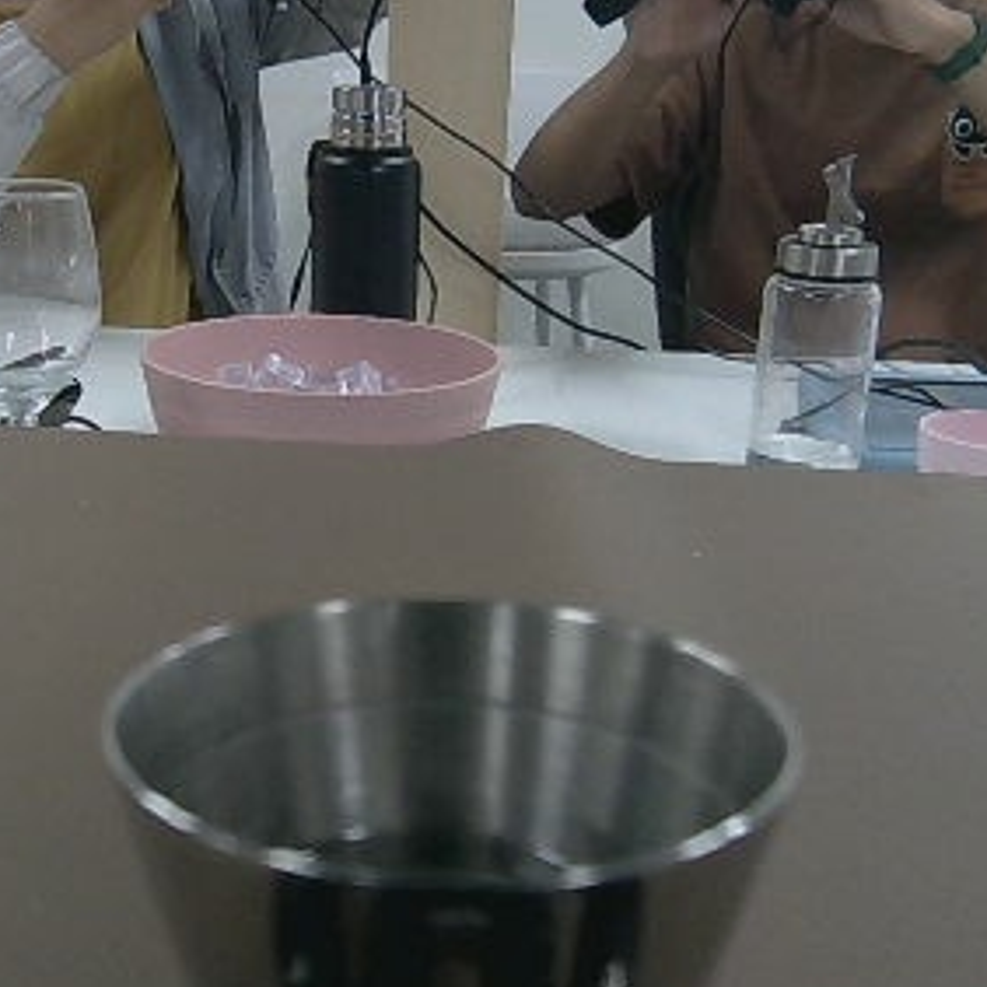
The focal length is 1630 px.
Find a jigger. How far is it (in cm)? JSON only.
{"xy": [449, 834], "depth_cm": 19.0}
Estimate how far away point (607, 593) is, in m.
0.523
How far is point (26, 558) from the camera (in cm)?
54.5
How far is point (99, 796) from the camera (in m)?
0.388
